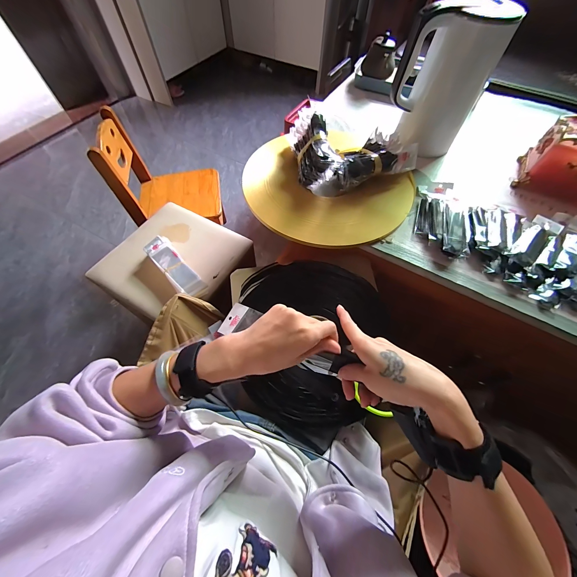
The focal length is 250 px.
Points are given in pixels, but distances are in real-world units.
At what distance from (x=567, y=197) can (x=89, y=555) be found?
0.92m

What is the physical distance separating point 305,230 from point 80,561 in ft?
1.55

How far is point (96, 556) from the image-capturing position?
0.517 feet

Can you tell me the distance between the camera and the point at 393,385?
0.24m

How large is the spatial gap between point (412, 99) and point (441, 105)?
6.5cm

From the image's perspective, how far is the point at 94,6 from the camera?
1586 millimetres

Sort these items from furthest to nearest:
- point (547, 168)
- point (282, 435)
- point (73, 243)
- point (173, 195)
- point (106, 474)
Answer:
point (73, 243) > point (173, 195) > point (547, 168) > point (282, 435) > point (106, 474)

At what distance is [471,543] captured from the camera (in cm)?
22.2

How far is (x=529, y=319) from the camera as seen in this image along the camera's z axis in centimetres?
44.1

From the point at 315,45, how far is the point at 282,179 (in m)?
2.10

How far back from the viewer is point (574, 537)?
496 millimetres

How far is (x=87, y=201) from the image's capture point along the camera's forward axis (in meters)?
1.30

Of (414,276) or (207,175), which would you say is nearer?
(414,276)

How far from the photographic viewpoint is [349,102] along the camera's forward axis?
77.0cm

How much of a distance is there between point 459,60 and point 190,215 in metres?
0.74

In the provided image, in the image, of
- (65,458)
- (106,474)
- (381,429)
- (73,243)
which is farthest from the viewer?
(73,243)

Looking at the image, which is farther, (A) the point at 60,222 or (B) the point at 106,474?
(A) the point at 60,222

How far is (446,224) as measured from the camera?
0.49 metres

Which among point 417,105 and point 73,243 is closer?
point 417,105

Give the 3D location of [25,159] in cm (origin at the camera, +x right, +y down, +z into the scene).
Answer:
(-153.6, -75.6, 146.7)

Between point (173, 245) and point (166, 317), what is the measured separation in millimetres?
300

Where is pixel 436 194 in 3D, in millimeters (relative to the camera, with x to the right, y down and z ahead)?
(317, -201, 539)

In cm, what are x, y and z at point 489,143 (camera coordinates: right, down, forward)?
(54.9, -39.6, 68.4)
